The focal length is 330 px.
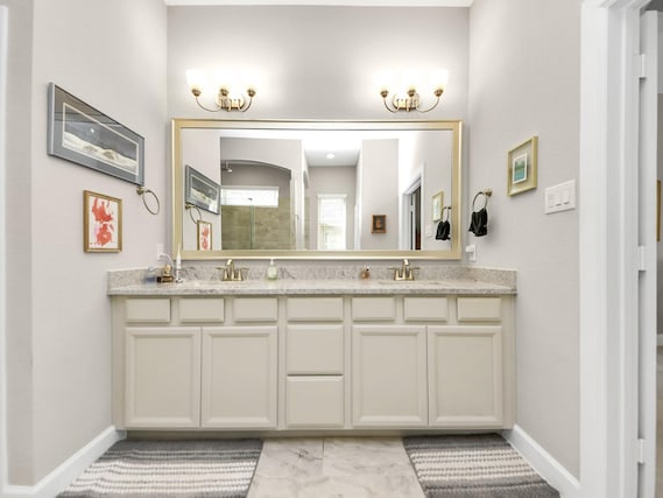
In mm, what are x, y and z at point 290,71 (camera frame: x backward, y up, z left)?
(-2428, 1291, 297)

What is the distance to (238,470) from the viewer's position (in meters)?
1.64

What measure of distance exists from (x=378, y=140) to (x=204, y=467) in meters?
2.27

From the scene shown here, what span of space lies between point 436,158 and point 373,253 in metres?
0.84

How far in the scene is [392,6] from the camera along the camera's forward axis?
2422 millimetres

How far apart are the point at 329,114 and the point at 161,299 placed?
1677 millimetres

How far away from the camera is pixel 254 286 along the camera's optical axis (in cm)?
196

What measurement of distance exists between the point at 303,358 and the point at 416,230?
1.23 meters

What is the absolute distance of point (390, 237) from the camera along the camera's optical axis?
2451 millimetres

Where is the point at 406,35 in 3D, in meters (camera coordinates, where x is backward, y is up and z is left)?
(-2.43, 1.56, -0.55)

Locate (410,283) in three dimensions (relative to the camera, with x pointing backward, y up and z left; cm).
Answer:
(-209, -22, -50)

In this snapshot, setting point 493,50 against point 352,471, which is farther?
point 493,50

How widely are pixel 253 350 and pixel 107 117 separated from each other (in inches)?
57.9

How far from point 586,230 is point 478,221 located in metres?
0.81

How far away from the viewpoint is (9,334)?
1363mm

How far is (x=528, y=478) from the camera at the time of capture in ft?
5.15

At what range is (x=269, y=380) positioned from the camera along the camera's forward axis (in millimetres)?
1844

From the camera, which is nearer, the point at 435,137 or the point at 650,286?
the point at 650,286

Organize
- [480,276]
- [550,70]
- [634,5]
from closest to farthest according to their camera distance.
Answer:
[634,5] < [550,70] < [480,276]

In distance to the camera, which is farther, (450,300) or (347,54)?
(347,54)

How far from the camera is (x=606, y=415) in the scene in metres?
1.26

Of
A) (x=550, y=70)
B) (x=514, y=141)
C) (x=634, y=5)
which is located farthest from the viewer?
(x=514, y=141)

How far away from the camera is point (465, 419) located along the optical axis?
1830 mm
